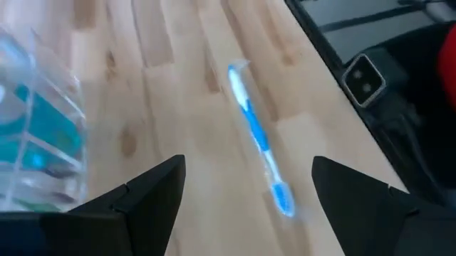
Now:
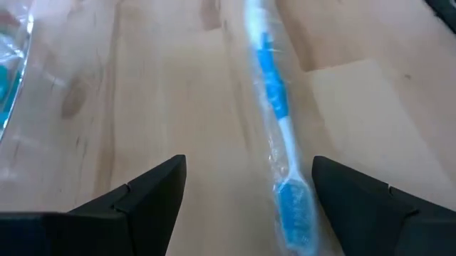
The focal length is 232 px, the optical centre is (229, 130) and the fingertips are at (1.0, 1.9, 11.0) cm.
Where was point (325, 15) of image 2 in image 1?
[282, 83]
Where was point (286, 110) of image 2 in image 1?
[268, 146]
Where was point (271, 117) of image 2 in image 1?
[260, 150]
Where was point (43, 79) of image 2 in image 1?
[101, 129]
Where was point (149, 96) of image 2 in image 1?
[182, 140]
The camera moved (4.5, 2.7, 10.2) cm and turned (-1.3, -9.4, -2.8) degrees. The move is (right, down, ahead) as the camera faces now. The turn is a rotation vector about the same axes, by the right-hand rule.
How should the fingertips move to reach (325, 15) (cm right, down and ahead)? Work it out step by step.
Same point in image 1: (282, 83)
Lens distortion: small
Corrected for the turn = (282, 83) rotated by (1.3, 9.4, 2.8) degrees = (327, 79)
Parallax in y = 79 - 15 = 64 px
Pixels from centre = 79 - 130 = -51 px
Depth = (focal length · move down - pixels from centre · move ahead) / parallax = (232 · 2.7 - (-51) · 10.2) / 64 = (626.4 - (-520.2)) / 64 = 1146.6 / 64 = 17.9 cm
Right of the camera = (x - centre x) · depth / focal length = (325 - 229) · 17.9 / 232 = 7.4 cm
Down from the camera = (y - centre y) · depth / focal length = (15 - 130) · 17.9 / 232 = -8.9 cm
From the fingertips = (right, down, depth) - fingertips = (7.4, -8.9, 17.9) - (1.0, 1.9, 11.0) = (6.4, -10.8, 6.9) cm
Between the fingers? no
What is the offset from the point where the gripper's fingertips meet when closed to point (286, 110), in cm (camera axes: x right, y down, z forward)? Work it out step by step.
Same point in image 1: (268, 146)
Lens distortion: small
Corrected for the turn = (268, 146) rotated by (1.3, 9.4, 2.8) degrees = (308, 144)
Parallax in y = 144 - 110 = 34 px
Pixels from centre = 144 - 130 = 14 px
Depth = (focal length · move down - pixels from centre · move ahead) / parallax = (232 · 2.7 - 14 · 10.2) / 34 = (626.4 - 142.8) / 34 = 483.6 / 34 = 14.2 cm
Right of the camera = (x - centre x) · depth / focal length = (286 - 229) · 14.2 / 232 = 3.5 cm
Down from the camera = (y - centre y) · depth / focal length = (110 - 130) · 14.2 / 232 = -1.2 cm
From the fingertips = (right, down, depth) - fingertips = (3.5, -1.2, 14.2) - (1.0, 1.9, 11.0) = (2.5, -3.1, 3.2) cm
Between the fingers? no
